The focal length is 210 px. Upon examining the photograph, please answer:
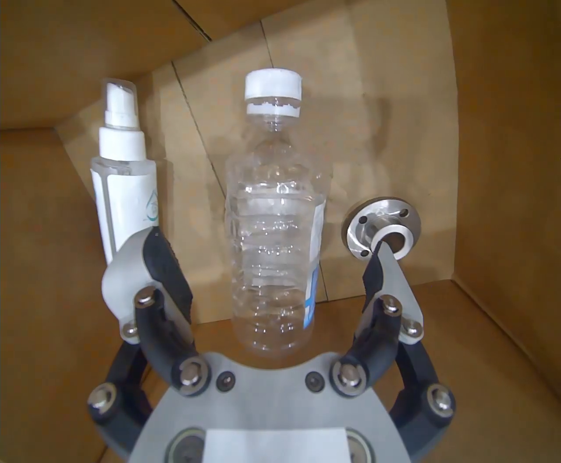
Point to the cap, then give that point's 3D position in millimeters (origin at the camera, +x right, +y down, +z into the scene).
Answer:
[274,94], at (1, -71, 104)

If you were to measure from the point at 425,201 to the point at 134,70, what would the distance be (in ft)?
0.73

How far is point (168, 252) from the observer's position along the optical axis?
0.351 feet

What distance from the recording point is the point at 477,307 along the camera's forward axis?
14.8 centimetres

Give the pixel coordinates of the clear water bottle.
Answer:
[274, 228]

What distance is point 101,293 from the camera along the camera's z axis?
0.17 meters

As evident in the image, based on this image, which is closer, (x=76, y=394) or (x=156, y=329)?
(x=156, y=329)

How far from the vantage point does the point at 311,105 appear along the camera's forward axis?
13.8cm

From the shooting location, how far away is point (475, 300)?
15.4 cm

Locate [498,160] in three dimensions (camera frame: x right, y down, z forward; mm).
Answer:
(128, -42, 109)

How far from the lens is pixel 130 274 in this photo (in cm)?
7.9

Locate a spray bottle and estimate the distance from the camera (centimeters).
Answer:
[125,184], 13.2 centimeters

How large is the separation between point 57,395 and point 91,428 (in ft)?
0.13

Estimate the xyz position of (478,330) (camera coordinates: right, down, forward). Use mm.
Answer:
(143, 67, 135)

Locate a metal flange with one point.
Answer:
[383,230]

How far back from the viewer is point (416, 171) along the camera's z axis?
14.9cm

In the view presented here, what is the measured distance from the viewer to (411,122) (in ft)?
0.45

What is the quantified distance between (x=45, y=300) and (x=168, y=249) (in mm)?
111

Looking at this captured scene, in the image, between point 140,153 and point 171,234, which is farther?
point 171,234

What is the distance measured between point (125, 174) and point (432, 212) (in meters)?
0.22

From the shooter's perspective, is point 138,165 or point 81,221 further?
point 81,221
